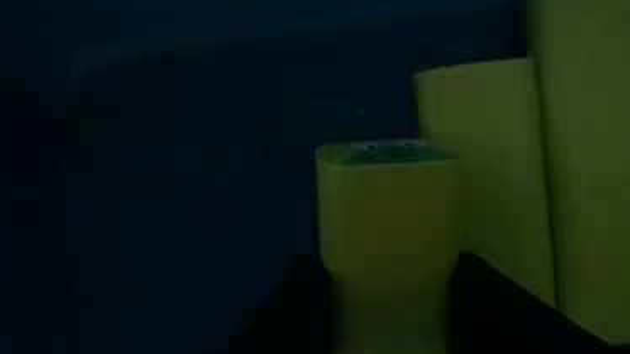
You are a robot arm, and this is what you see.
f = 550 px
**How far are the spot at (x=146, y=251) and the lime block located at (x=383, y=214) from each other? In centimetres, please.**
6.8 cm

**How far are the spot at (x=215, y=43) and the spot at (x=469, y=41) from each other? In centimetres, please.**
5.3 cm

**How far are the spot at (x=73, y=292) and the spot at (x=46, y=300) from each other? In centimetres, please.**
0.8 cm

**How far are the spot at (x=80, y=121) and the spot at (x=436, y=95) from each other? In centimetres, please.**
8.1 cm

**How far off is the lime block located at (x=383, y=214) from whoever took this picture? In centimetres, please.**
8.7 cm

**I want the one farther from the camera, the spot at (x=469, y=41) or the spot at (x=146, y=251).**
the spot at (x=146, y=251)

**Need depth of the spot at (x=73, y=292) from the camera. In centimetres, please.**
13.5 cm

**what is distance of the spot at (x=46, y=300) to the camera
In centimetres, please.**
12.9 cm

